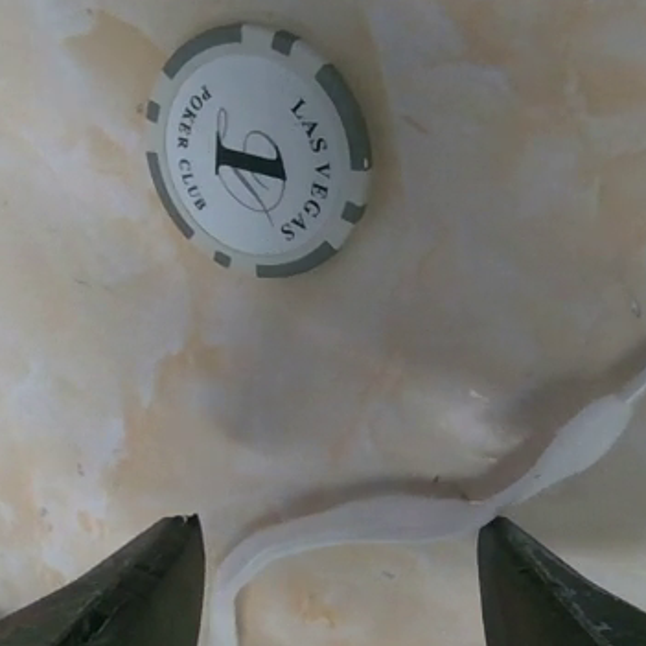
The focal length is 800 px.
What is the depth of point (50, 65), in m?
0.137
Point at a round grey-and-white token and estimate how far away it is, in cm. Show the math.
Location: (262, 159)
Edge pixels: (254, 25), (263, 277)
Apparent size = √((263 − 254)² + (277 − 25)²) = 252 px
Real size ≈ 4.0 cm
Depth = focal length × real size / apparent size = 800 × 4.0 / 252 = 12.7 cm
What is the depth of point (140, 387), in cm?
16.6
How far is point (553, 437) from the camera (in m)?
0.136
